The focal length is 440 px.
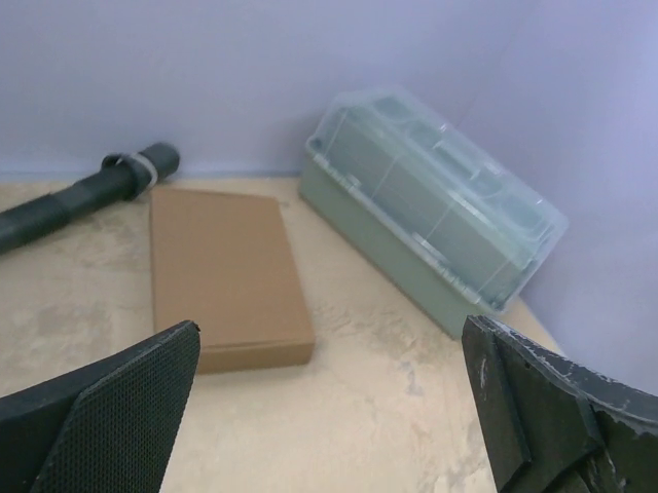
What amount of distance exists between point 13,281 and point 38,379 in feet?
0.428

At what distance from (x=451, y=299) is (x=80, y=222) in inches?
21.35

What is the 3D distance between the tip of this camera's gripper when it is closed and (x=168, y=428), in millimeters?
59

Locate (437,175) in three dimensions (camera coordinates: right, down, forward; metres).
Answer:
(0.159, -0.104, 0.635)

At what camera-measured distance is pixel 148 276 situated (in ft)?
1.978

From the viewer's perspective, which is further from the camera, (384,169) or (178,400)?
(384,169)

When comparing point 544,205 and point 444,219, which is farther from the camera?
point 544,205

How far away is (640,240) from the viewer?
0.715 meters

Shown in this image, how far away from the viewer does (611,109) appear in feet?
2.400

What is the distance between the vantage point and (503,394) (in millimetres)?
120

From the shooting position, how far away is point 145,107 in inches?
26.30

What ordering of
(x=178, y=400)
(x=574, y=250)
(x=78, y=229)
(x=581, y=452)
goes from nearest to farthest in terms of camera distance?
(x=581, y=452) → (x=178, y=400) → (x=78, y=229) → (x=574, y=250)

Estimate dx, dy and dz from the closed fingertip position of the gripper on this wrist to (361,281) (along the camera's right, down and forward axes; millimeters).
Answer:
(52, 34, 588)

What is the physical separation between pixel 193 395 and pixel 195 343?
412 millimetres

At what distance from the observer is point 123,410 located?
4.08 inches

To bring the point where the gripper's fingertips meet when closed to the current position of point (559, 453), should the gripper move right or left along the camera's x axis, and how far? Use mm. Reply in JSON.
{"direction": "right", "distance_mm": 44}

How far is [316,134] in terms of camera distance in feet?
2.427

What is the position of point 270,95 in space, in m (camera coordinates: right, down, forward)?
(-0.095, -0.252, 0.745)

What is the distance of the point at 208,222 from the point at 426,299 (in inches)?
14.17

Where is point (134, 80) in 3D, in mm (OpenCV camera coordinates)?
(-269, -231, 633)

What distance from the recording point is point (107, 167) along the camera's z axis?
655 mm

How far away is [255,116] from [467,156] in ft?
1.187

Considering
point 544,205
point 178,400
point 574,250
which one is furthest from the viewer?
point 574,250

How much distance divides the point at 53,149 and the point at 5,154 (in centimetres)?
5.6

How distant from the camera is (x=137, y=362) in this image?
11.0 centimetres

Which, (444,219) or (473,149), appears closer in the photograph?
(444,219)

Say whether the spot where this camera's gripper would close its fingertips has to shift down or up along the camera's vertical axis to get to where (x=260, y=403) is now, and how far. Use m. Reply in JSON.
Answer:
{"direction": "down", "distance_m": 0.164}
